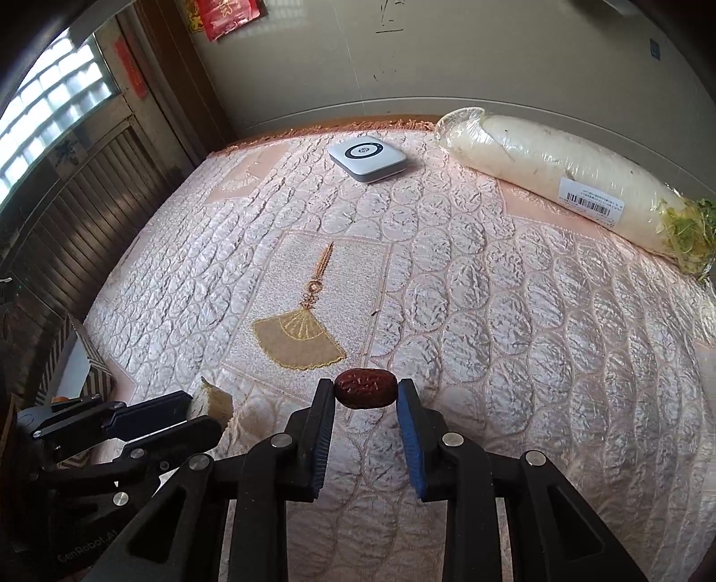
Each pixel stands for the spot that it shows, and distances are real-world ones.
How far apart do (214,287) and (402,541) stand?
242 millimetres

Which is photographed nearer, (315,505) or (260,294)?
(315,505)

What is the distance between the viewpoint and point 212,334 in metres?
0.198

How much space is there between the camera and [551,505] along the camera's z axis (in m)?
0.048

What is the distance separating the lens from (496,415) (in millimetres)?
129

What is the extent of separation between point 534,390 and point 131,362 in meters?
0.341

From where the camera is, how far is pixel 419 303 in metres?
0.174

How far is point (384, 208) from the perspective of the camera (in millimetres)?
229

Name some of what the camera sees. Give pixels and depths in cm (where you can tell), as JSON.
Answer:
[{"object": "window", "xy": [49, 121]}, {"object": "satin bedspread", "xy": [515, 323], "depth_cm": 15.2}, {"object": "fan motif", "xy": [298, 338], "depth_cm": 18.0}, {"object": "red date", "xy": [365, 394], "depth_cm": 11.7}]

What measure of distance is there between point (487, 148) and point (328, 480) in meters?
0.273

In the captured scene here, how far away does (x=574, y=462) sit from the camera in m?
0.101

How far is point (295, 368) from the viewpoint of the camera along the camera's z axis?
0.556 feet

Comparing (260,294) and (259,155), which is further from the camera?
(259,155)

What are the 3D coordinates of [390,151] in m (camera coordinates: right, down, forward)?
(0.032, -0.176, 0.253)

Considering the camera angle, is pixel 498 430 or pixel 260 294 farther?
pixel 260 294

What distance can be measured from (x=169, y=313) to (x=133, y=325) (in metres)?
0.071

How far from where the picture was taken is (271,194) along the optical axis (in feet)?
0.937

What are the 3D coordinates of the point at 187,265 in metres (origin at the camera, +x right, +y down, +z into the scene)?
(-0.190, -0.057, 0.257)
